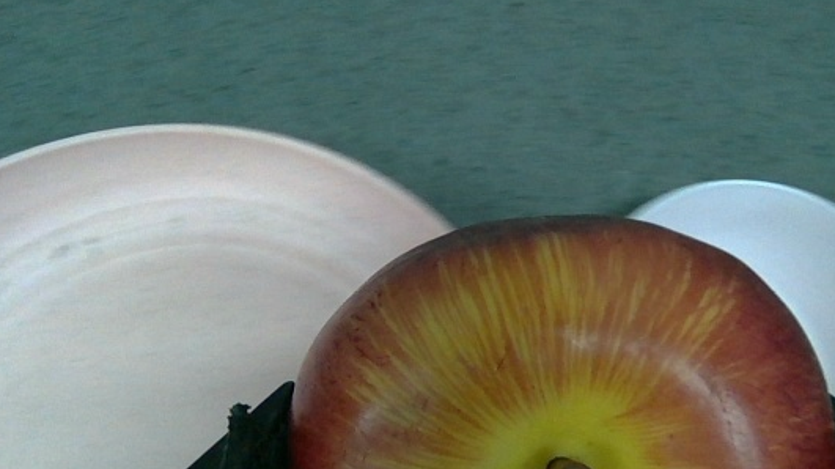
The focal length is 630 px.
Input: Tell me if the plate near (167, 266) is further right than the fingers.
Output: no
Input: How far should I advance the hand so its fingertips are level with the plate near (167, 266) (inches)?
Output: ~3.8 in
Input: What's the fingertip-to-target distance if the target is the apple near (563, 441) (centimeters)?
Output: ~3.0 cm
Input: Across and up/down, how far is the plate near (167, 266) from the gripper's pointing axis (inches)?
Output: left: 4.4 in, down: 1.0 in
